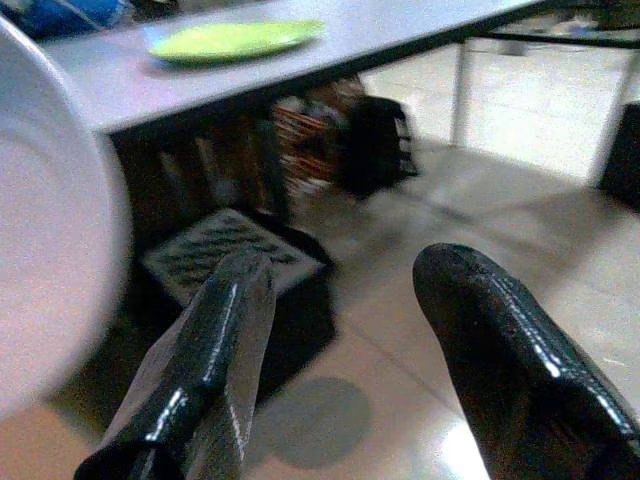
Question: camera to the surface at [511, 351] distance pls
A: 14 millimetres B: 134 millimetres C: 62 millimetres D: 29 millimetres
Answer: C: 62 millimetres

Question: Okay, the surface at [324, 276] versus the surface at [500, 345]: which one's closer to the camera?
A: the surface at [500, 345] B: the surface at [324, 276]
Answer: A: the surface at [500, 345]

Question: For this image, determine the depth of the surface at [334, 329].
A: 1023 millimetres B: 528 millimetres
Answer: A: 1023 millimetres

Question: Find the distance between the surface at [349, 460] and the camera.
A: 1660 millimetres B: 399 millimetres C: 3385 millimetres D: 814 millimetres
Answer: D: 814 millimetres

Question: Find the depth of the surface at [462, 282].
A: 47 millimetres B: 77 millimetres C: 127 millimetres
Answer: B: 77 millimetres

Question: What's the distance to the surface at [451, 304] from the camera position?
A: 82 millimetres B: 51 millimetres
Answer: A: 82 millimetres

